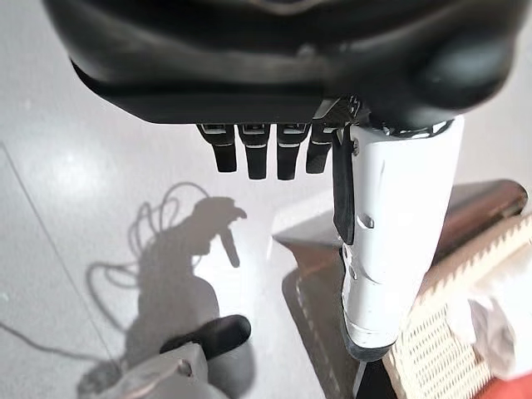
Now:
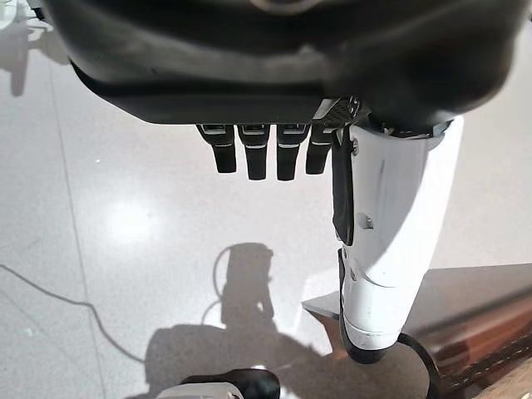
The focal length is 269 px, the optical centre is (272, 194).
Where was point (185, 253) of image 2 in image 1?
[157, 201]
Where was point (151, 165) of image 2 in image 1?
[96, 108]
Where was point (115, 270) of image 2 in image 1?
[83, 226]
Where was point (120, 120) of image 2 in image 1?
[42, 54]
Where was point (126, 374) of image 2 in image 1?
[122, 316]
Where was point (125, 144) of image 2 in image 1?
[57, 84]
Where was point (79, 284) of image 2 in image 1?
[47, 245]
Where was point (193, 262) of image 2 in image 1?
[166, 208]
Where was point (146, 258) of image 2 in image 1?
[116, 211]
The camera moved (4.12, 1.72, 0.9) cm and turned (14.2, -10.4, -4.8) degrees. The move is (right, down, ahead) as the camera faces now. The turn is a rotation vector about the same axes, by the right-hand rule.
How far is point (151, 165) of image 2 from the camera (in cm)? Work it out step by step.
Match in image 1: (96, 108)
Lens distortion: small
Without the rotation = (96, 108) rotated by (-14.2, 10.4, 4.8) degrees = (169, 171)
Disparity in x = 169 - 151 = 18 px
Pixels from centre = 169 - 272 = -103 px
Depth = (focal length × move right - pixels from centre × move ahead) / disparity = (269 × 4.12 - (-103) × 0.9) / 18 = (1108.28 - (-92.7)) / 18 = 1200.98 / 18 = 66.7 cm
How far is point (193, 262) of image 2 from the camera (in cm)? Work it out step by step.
Match in image 1: (166, 208)
Lens distortion: small
Without the rotation = (166, 208) rotated by (-14.2, 10.4, 4.8) degrees = (213, 268)
Disparity in x = 213 - 193 = 20 px
Pixels from centre = 213 - 272 = -59 px
Depth = (focal length × move right - pixels from centre × move ahead) / disparity = (269 × 4.12 - (-59) × 0.9) / 20 = (1108.28 - (-53.1)) / 20 = 1161.38 / 20 = 58.1 cm
